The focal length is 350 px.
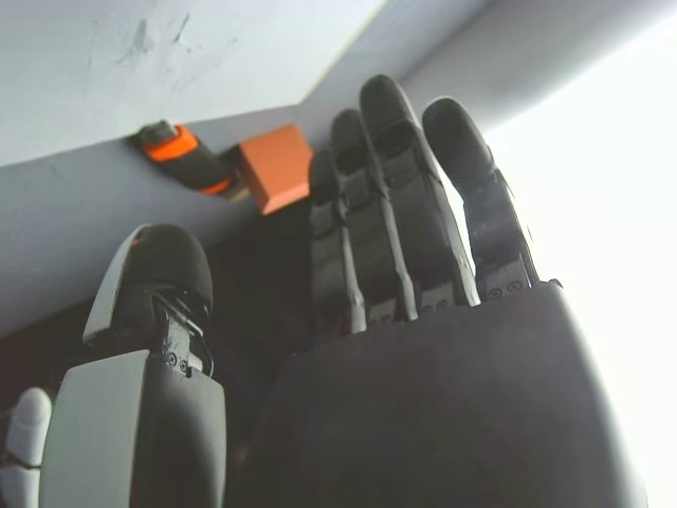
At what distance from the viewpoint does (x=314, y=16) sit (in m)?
0.182

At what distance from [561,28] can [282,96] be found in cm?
22.4

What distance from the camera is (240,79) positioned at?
0.673ft

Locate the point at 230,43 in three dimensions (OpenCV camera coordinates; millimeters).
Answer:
(-64, -111, 169)

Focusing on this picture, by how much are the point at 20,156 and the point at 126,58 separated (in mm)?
74

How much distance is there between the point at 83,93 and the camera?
0.148 metres

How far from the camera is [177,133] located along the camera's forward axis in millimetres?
219

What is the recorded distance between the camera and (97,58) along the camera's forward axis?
0.135m

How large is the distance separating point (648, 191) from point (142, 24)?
1.306ft

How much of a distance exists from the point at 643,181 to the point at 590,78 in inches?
4.33

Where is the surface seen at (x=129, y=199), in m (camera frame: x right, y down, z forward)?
(-0.198, -0.060, 0.295)

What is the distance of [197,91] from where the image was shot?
7.58 inches

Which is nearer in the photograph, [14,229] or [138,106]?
[138,106]

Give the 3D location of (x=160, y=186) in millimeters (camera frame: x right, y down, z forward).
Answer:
(-175, -73, 302)

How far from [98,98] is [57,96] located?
0.056ft

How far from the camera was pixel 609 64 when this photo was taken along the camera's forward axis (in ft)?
0.876

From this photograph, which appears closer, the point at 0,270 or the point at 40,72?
the point at 40,72

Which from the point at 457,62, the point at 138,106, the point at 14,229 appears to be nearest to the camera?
the point at 138,106

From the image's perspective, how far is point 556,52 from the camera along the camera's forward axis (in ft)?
0.920

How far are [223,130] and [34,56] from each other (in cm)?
14.2

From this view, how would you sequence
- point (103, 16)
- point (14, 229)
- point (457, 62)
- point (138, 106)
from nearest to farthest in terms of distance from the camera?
point (103, 16) < point (138, 106) < point (14, 229) < point (457, 62)

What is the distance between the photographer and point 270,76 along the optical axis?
0.720ft
